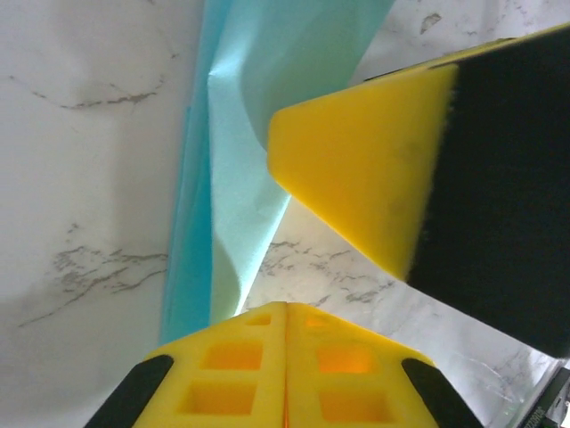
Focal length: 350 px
Of pixel 253,127 and pixel 402,19, the more distant from the viewpoint is pixel 402,19.
In the real scene, pixel 348,39 and pixel 402,19 are separated by 0.03m, point to point.
Between pixel 463,362 and pixel 256,81, the lens is nearest to pixel 256,81.
Pixel 463,362 and pixel 248,338 sit about 0.20m from each other.
Between pixel 20,201 and pixel 348,39, the one lying at greater depth is pixel 348,39.
